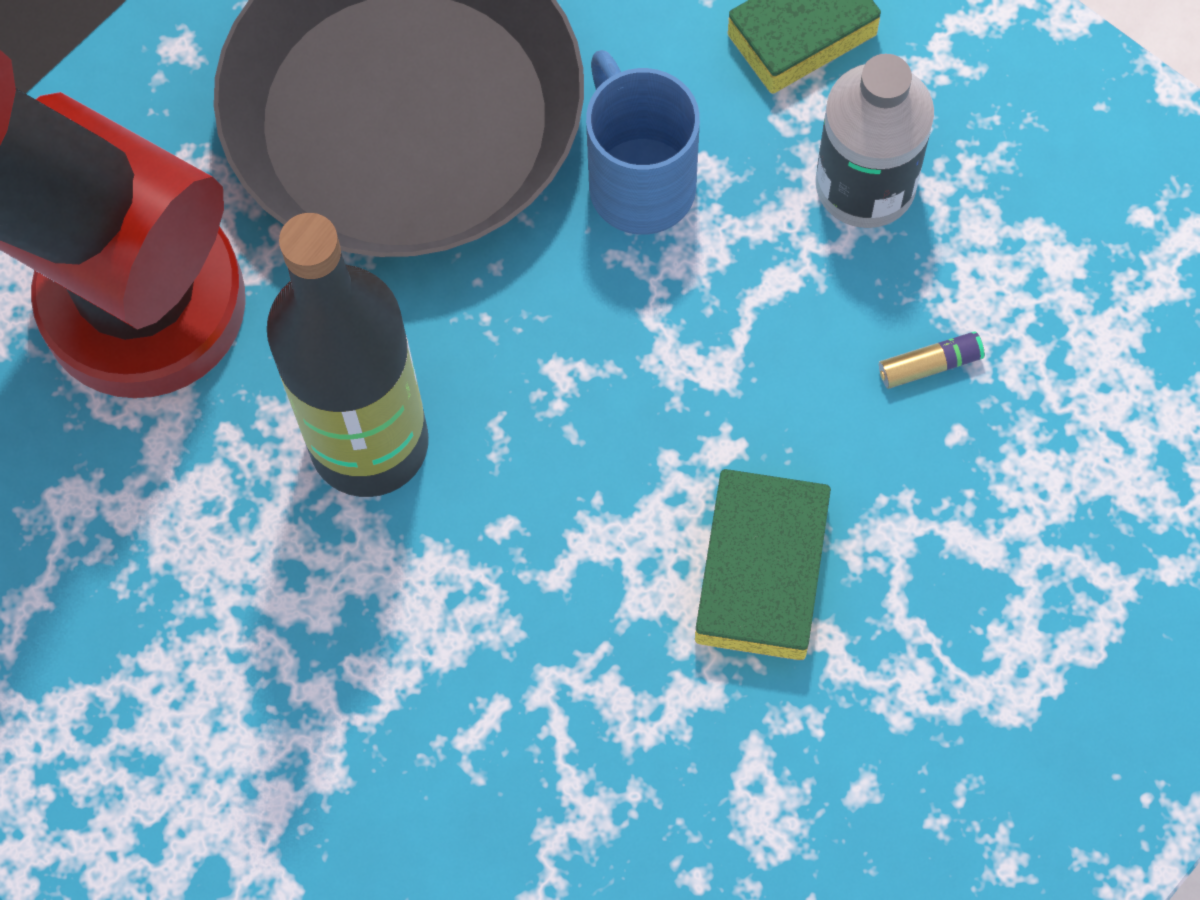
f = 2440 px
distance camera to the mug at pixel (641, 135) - 1.6 m.
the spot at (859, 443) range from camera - 1.5 m.
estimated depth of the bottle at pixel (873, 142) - 1.5 m.
